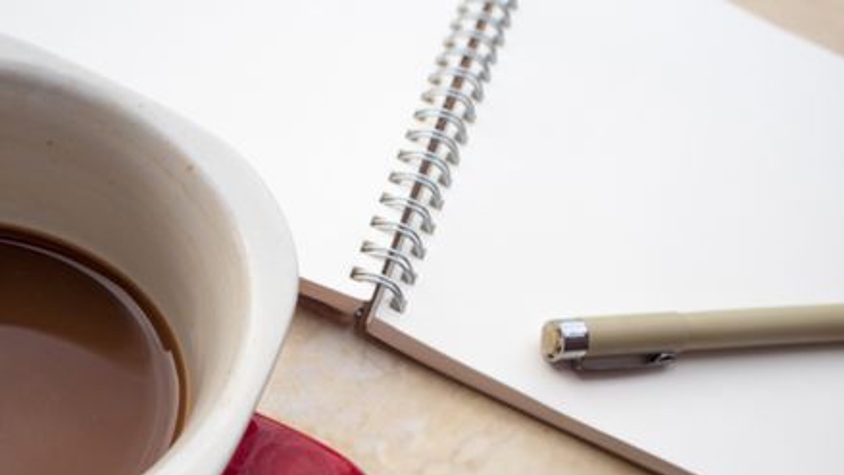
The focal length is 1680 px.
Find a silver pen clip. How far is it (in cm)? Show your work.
Position in the image: (621, 362)
Endpoints: (571, 366), (673, 358)
Apparent size = √((673 - 571)² + (366 - 358)²) = 102 px
Real size ≈ 3.1 cm
Depth = focal length × real size / apparent size = 1680 × 3.1 / 102 = 51.1 cm
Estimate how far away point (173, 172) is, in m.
0.358
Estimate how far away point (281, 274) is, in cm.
34.0
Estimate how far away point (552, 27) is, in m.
0.590
